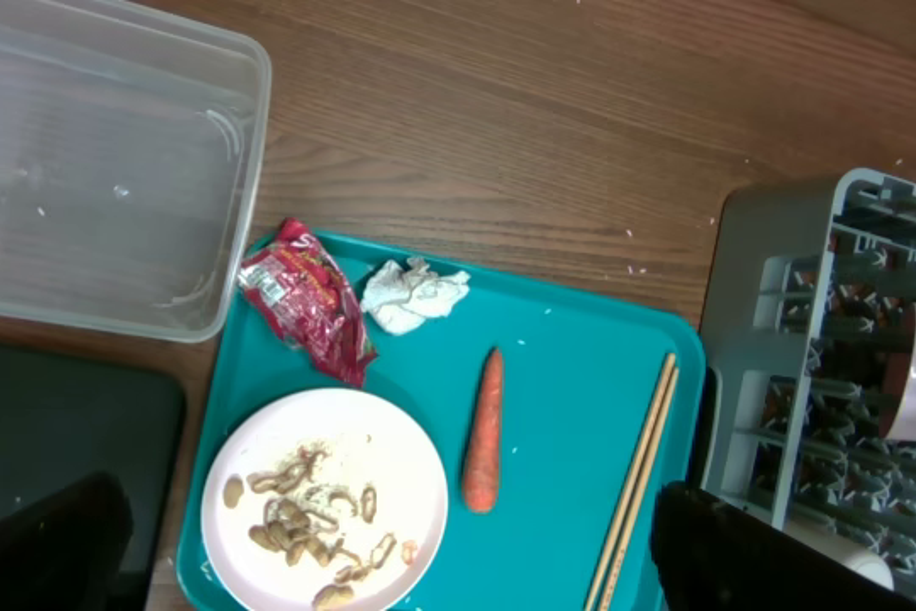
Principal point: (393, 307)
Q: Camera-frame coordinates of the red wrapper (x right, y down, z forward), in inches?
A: (-2.8, -0.6, 16.0)
